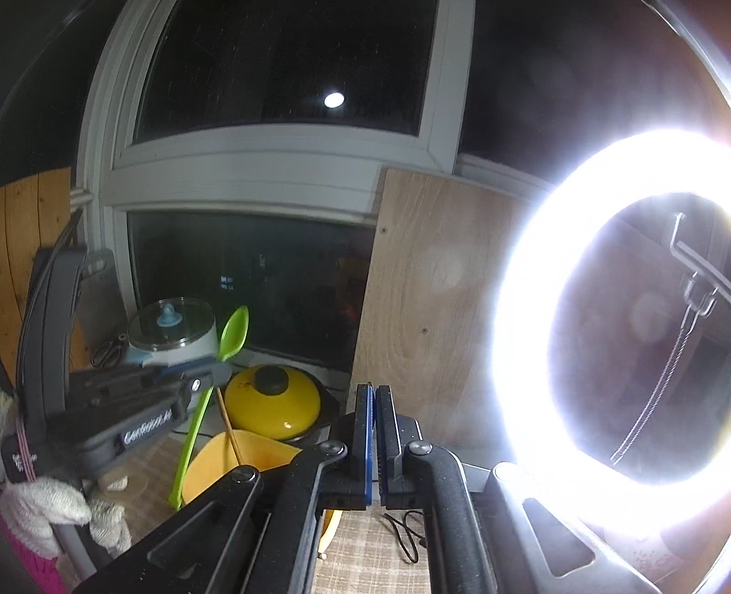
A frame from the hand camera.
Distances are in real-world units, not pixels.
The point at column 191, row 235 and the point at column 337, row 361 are 15.6 in apart.
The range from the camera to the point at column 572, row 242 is 4.5 in.
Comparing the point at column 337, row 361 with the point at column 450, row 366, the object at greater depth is the point at column 337, row 361.
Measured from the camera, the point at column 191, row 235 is 18.3 in away.
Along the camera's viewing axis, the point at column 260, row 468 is 10.3 in out.
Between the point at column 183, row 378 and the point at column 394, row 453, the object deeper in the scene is the point at column 183, row 378.
